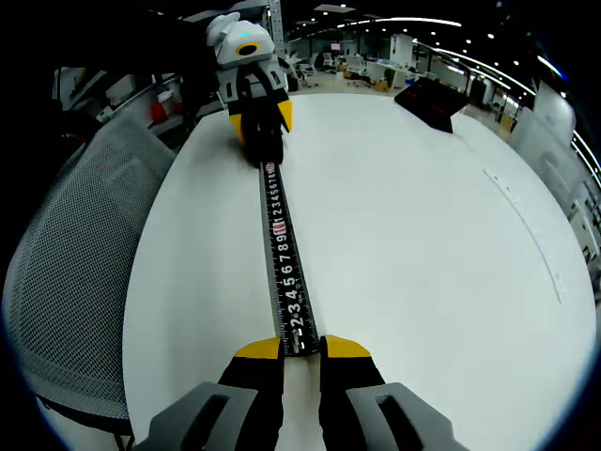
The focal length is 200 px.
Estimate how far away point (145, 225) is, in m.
0.192
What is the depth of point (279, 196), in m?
0.196
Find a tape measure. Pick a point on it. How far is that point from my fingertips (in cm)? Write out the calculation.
Where the fingertips would meet: pixel (307, 329), depth ≈ 12.5 cm
Tape measure: pixel (291, 303), depth ≈ 13.1 cm
Ahead = object depth - fingertip depth = 13.1 - 12.5 = 0.6 cm
Right of the fingertips ≈ -1.1 cm
Down from the fingertips ≈ -1.8 cm
Total distance = √(ahead² + right² + down²) = √(0.6² + (-1.1)² + (-1.8)²) = 2.2 cm
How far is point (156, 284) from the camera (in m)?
0.149
